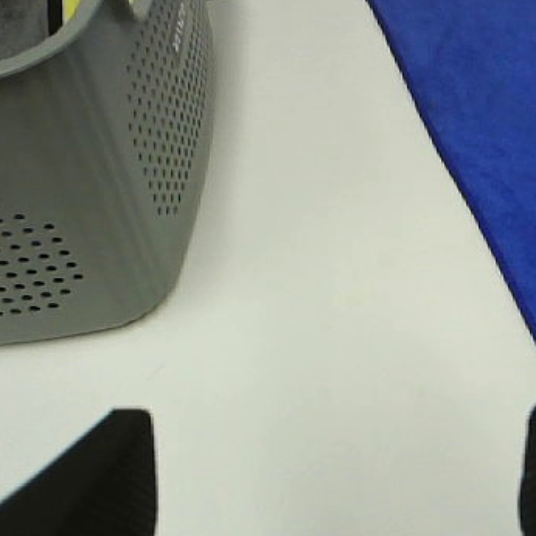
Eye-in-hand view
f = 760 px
How deep is the grey perforated basket at column 69, row 145 relative to the fingertips, in the gripper's pointing direction? -> Still 0.242 m.
Does reaching the grey perforated basket at column 69, row 145 mean moving the hand left or right? -> Pretty sure it's left.
